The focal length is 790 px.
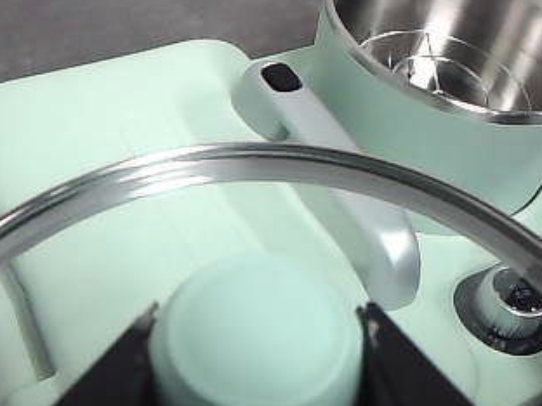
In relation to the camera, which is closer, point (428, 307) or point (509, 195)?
point (428, 307)

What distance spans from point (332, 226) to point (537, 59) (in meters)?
0.190

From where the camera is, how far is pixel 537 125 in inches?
14.84

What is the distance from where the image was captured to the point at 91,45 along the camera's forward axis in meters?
0.566

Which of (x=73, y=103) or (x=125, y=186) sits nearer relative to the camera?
(x=125, y=186)

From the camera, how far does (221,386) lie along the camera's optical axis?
105 mm

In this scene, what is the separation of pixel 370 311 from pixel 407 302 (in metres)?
0.240

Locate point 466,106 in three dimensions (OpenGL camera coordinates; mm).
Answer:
(91, 45, -367)

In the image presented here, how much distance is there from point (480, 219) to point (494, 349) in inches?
8.52

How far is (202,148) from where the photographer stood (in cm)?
18.1

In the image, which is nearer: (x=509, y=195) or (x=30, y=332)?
(x=30, y=332)

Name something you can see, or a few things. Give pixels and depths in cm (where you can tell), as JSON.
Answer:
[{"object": "glass lid", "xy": [79, 202]}, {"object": "steamer", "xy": [419, 146], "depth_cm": 39.1}]

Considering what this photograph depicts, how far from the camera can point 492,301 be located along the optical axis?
369mm

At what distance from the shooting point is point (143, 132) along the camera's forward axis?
0.401 m

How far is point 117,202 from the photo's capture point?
0.581ft

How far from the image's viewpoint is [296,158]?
7.33 inches

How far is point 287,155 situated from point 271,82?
206mm

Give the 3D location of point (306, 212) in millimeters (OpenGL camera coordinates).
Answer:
(17, -5, -381)
